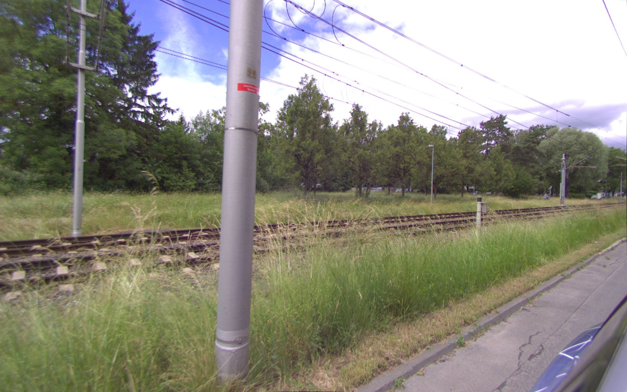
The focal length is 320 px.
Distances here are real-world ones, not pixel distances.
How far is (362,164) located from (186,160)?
54.5 ft

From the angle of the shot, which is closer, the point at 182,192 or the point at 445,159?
the point at 182,192

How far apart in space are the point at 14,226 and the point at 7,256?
5758mm

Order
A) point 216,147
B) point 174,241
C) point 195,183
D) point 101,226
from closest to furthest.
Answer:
point 174,241
point 101,226
point 195,183
point 216,147

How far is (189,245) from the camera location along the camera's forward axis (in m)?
7.97

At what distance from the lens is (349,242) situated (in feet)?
31.2

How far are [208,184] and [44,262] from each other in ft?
83.2

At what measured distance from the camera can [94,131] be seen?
26883mm

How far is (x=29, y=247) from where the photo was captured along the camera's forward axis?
7426mm

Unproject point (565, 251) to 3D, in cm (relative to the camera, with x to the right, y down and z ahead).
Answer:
(655, 144, 829)

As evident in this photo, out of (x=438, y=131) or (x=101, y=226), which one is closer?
(x=101, y=226)

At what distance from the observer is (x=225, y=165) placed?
32943 millimetres

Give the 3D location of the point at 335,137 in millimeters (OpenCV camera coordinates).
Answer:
(2140, -4326, 26729)

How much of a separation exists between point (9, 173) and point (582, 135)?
101 metres

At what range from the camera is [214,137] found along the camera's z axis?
3295 cm

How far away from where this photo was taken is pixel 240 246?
29.0 feet

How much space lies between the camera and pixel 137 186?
26662 millimetres

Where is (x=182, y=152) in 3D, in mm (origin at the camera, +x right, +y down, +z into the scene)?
(-11627, -3539, 29743)

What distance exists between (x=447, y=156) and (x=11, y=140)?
41510 mm

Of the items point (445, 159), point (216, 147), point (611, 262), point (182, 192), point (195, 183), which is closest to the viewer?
point (611, 262)

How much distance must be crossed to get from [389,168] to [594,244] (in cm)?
2675

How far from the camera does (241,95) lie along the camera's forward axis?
7.14 ft

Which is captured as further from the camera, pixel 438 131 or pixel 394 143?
pixel 438 131
